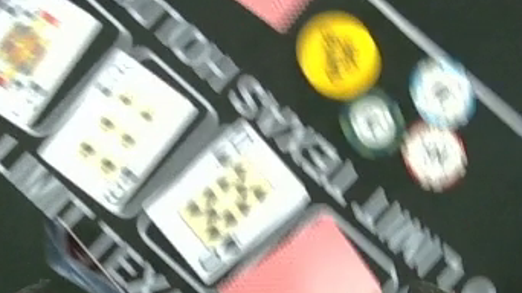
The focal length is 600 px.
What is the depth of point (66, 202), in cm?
38.8
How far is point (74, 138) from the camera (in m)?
0.391
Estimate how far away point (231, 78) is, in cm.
39.2
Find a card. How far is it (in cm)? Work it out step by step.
Location: (238, 191)
Opposite edges: (175, 248), (276, 158)
Span in pixels = √((276 - 175)² + (248 - 158)²) = 135 px
Actual span ≈ 8.8 cm
Depth = focal length · actual span / span in pixels = 600 · 8.8 / 135 = 39.1 cm
